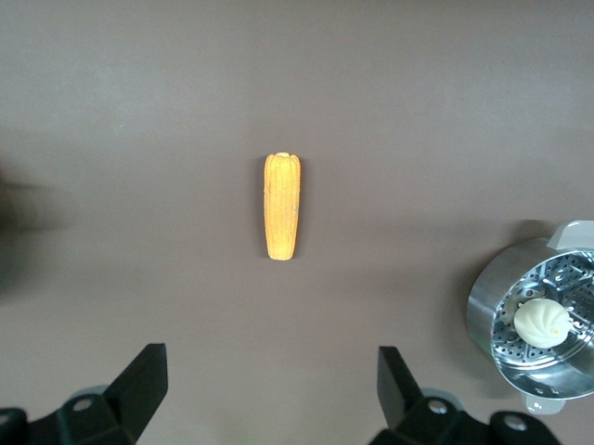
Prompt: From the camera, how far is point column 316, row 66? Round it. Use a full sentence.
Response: The camera sees point column 316, row 66 at a depth of 51 centimeters.

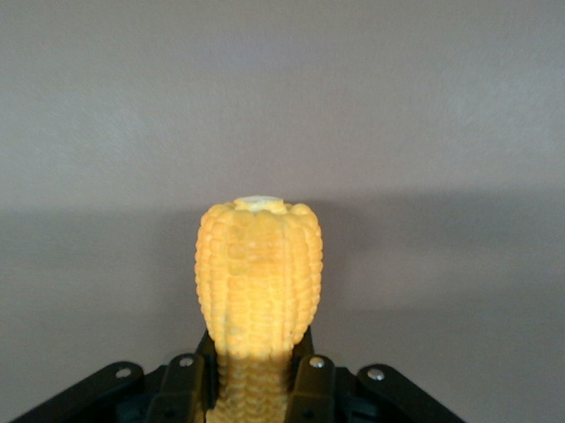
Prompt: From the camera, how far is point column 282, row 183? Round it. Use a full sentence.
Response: The camera sees point column 282, row 183 at a depth of 18 centimeters.

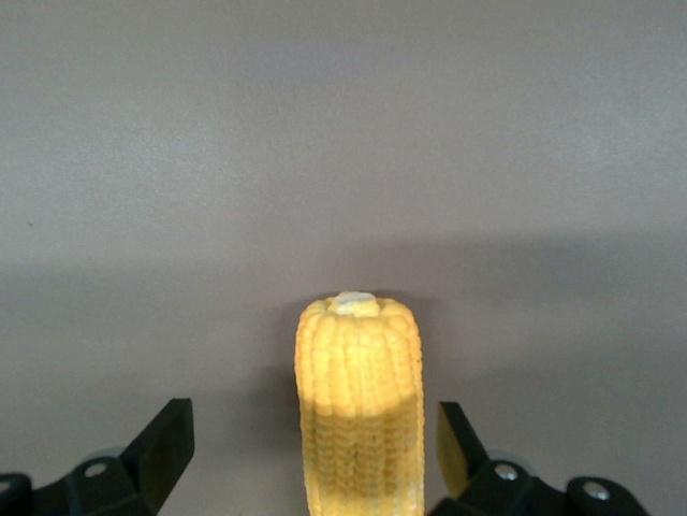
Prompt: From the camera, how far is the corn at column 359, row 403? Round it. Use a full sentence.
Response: The camera sees the corn at column 359, row 403 at a depth of 15 centimeters.

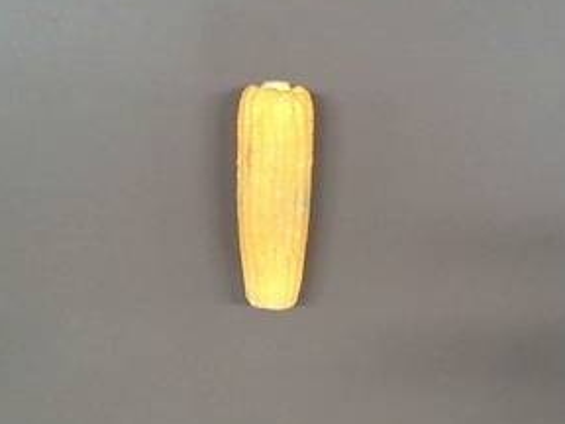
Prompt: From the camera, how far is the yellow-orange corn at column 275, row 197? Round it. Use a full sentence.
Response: The camera sees the yellow-orange corn at column 275, row 197 at a depth of 50 centimeters.

